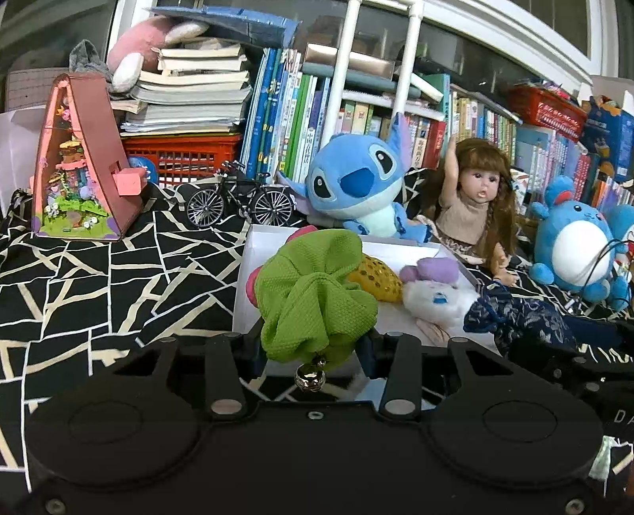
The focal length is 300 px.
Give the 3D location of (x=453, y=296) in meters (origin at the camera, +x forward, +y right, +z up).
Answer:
(0.276, 0.141, -0.047)

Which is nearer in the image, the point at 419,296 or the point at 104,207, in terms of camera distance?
the point at 419,296

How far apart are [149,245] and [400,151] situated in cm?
39.7

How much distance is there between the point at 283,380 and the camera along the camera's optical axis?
0.219 m

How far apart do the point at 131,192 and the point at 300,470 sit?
1.412 feet

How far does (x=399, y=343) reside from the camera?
0.310ft

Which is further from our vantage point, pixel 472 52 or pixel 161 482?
pixel 472 52

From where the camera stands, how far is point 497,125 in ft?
1.726

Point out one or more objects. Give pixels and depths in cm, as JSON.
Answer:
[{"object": "green scrunchie", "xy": [312, 293], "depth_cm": 11.5}, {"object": "red basket", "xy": [182, 155], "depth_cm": 43.6}, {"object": "small bell", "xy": [310, 378], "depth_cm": 12.4}]

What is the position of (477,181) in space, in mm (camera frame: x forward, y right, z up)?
(414, 259, 110)

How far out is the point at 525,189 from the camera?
0.529 metres

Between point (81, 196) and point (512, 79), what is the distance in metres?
1.051

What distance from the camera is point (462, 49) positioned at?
59.8 cm

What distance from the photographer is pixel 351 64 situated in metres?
0.445

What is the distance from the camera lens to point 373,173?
15.17 inches

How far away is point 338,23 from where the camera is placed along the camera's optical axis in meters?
0.581

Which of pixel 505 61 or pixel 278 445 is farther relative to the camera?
pixel 505 61

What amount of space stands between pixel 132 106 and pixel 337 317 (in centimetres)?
44.6
